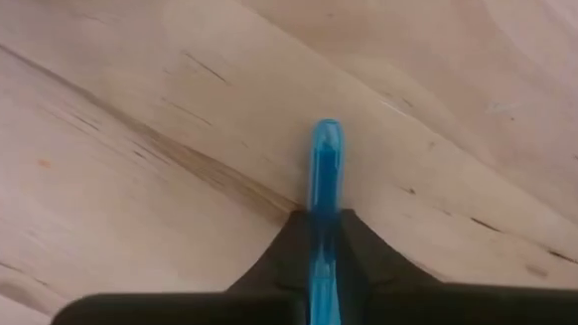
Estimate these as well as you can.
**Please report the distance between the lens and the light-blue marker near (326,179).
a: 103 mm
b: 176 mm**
a

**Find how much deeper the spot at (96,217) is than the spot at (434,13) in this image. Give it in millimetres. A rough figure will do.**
22 mm

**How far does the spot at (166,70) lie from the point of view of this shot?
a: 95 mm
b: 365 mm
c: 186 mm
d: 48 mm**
a

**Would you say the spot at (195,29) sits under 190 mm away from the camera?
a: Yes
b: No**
a

